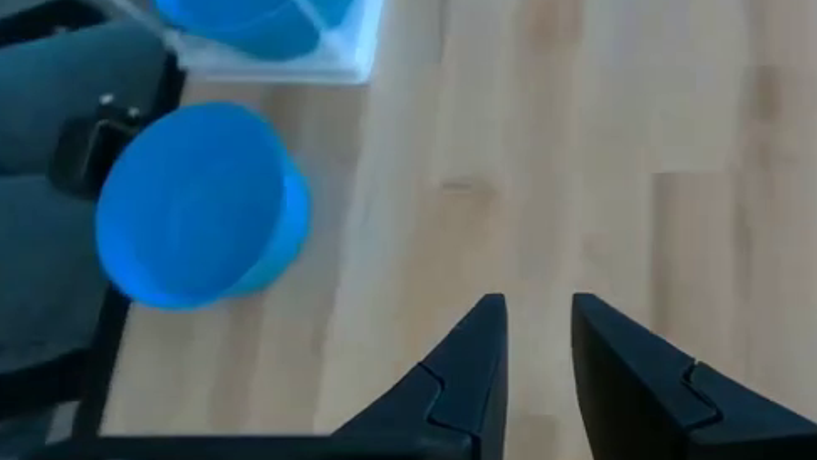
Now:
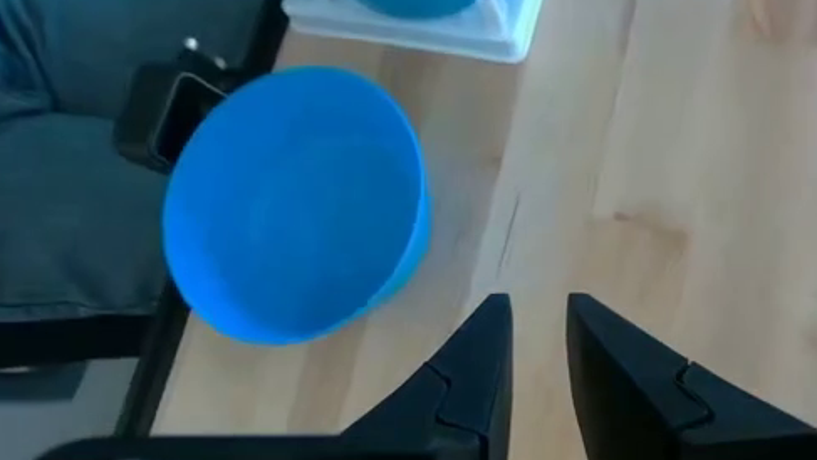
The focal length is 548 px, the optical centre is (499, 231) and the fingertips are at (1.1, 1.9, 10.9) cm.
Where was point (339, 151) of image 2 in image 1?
[231, 167]
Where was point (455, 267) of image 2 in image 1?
[329, 244]
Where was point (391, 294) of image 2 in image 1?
[279, 268]
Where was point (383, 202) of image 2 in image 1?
[268, 201]
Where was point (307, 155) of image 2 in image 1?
[207, 173]
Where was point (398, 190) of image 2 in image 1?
[273, 189]
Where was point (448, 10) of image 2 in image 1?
[303, 50]
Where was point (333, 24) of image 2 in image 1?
[218, 70]
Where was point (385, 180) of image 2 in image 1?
[267, 184]
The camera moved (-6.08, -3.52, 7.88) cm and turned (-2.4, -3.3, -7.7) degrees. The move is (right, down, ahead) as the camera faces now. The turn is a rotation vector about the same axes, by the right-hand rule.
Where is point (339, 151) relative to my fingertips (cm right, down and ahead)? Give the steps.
In image 1: (231, 167)
Lens distortion: small
Corrected for the turn = (231, 167) rotated by (2.4, 3.3, 7.7) degrees = (279, 113)
Disparity in x = 279 - 339 = -60 px
Pixels from centre = 279 - 499 = -220 px
Depth = (focal length * move right - pixels from centre * move ahead) / disparity = (548 * (-6.08) - (-220) * 7.88) / (-60) = (-3331.84 - (-1733.6)) / (-60) = -1598.24 / (-60) = 26.6 cm
Right of the camera = (x - centre x) * depth / focal length = (339 - 499) * 26.6 / 548 = -7.8 cm
Down from the camera = (y - centre y) * depth / focal length = (151 - 231) * 26.6 / 548 = -3.9 cm
Offset = (right, down, depth) - fingertips = (-7.8, -3.9, 26.6) - (1.1, 1.9, 10.9) = (-8.9, -5.8, 15.7) cm
Between the fingers? no
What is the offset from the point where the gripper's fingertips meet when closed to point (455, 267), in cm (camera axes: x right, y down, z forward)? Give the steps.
In image 1: (329, 244)
Lens distortion: small
Corrected for the turn = (329, 244) rotated by (2.4, 3.3, 7.7) degrees = (364, 201)
Disparity in x = 364 - 455 = -91 px
Pixels from centre = 364 - 499 = -135 px
Depth = (focal length * move right - pixels from centre * move ahead) / disparity = (548 * (-6.08) - (-135) * 7.88) / (-91) = (-3331.84 - (-1063.8)) / (-91) = -2268.04 / (-91) = 24.9 cm
Right of the camera = (x - centre x) * depth / focal length = (455 - 499) * 24.9 / 548 = -2.0 cm
Down from the camera = (y - centre y) * depth / focal length = (267 - 231) * 24.9 / 548 = 1.6 cm
Offset = (right, down, depth) - fingertips = (-2.0, 1.6, 24.9) - (1.1, 1.9, 10.9) = (-3.1, -0.3, 14.0) cm
Between the fingers? no
